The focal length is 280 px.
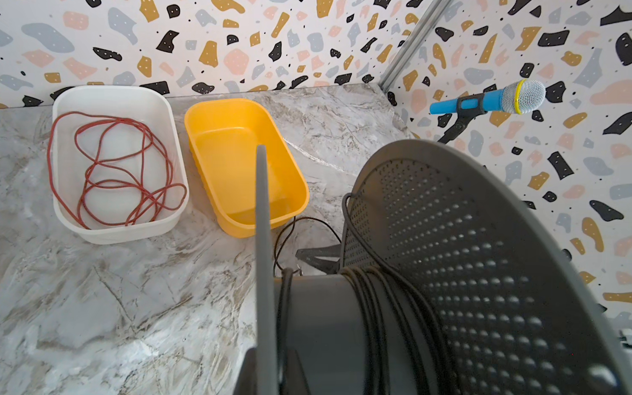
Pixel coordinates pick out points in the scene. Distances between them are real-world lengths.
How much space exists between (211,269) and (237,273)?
41 millimetres

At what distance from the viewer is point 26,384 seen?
269mm

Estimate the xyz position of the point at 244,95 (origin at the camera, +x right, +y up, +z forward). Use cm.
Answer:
(-16.9, 21.6, 63.9)

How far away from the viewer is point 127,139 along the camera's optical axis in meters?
0.452

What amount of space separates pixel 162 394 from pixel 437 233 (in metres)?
0.381

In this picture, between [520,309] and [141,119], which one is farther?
[141,119]

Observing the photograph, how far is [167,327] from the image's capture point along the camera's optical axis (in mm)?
357

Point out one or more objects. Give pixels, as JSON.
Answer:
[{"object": "cable", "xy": [381, 333]}]

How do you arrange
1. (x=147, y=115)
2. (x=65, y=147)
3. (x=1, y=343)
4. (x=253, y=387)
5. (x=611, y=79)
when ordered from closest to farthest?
(x=253, y=387), (x=1, y=343), (x=65, y=147), (x=147, y=115), (x=611, y=79)

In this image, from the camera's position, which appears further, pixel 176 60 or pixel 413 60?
pixel 413 60

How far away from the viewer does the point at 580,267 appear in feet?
2.287

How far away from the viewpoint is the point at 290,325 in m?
0.109

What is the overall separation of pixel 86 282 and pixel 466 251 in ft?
1.430

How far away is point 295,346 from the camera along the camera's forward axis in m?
0.104

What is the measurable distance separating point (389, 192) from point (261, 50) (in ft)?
1.845

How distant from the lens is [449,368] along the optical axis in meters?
0.101

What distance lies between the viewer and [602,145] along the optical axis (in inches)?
25.04

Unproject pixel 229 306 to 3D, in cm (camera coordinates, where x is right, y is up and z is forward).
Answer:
(-13.0, -15.2, 40.5)
